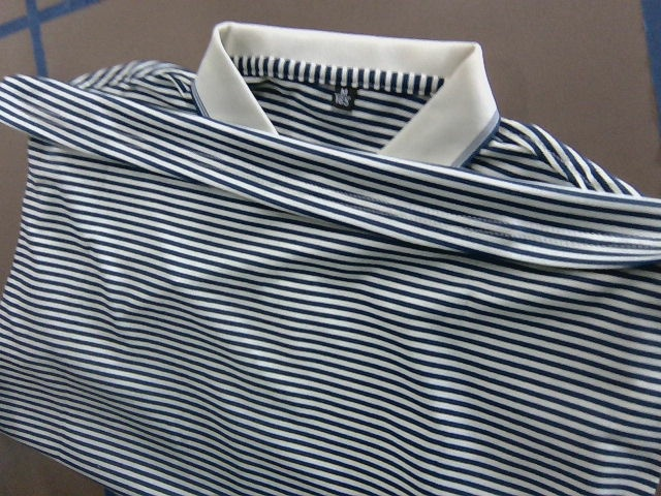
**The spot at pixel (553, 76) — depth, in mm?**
It's roughly 271 millimetres from the lens.

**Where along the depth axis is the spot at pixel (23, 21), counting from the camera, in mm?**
Approximately 376 millimetres.

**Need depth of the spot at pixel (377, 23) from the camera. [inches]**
11.9 inches.

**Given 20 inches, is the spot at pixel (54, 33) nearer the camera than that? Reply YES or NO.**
YES

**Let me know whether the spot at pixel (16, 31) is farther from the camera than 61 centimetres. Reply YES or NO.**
NO

